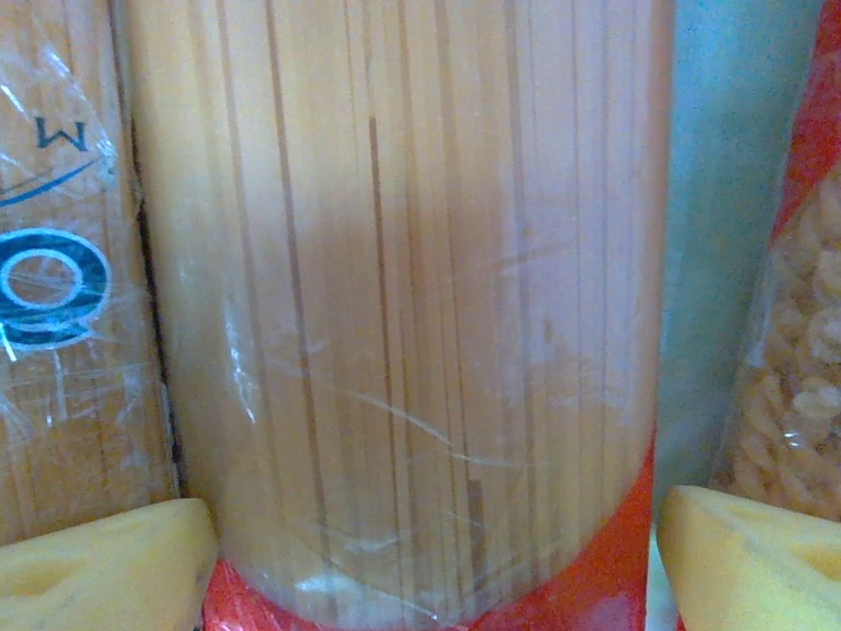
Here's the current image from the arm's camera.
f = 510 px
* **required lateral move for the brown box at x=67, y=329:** left
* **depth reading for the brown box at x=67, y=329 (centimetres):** 7.3
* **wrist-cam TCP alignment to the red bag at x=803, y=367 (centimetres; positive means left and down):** -6.5, -2.6
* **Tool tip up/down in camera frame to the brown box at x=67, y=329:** up
